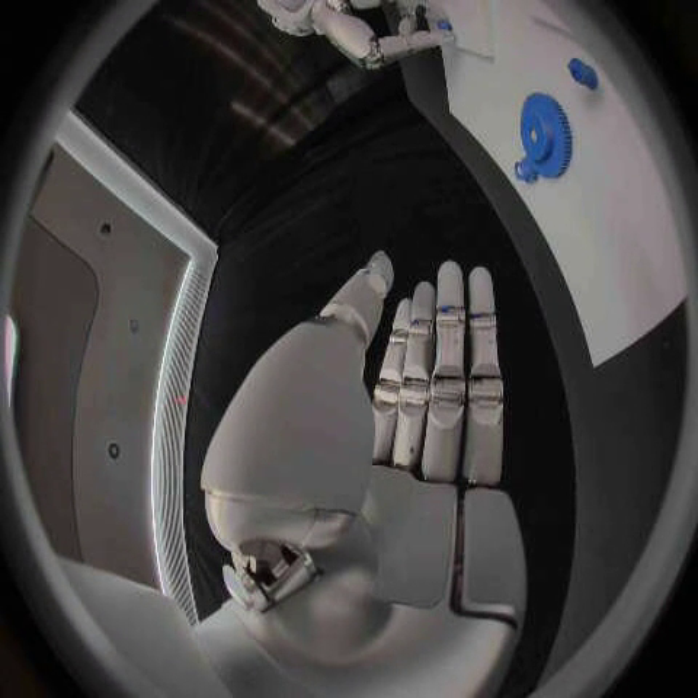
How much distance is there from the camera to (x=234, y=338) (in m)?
1.11

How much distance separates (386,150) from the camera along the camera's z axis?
921mm

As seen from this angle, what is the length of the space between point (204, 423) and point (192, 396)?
312mm

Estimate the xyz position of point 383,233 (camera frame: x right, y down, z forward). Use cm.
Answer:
(14.2, -40.7, 80.3)

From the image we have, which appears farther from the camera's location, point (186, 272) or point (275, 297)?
point (186, 272)

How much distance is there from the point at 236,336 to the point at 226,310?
0.28 metres

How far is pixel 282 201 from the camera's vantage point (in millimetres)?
1249

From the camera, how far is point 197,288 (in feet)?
4.68

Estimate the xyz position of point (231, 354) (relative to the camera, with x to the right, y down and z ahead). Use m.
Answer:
(-0.726, 0.021, 1.088)

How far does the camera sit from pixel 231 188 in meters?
1.24

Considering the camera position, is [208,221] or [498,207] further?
[208,221]

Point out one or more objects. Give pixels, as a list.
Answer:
- gear (547, 134)

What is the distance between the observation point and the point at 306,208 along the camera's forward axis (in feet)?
3.59

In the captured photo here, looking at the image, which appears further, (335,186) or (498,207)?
(335,186)

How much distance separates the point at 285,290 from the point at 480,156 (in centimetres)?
94.6

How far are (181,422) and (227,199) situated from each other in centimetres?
151.2

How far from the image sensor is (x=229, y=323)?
1187 millimetres

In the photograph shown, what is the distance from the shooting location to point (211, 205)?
1316 millimetres
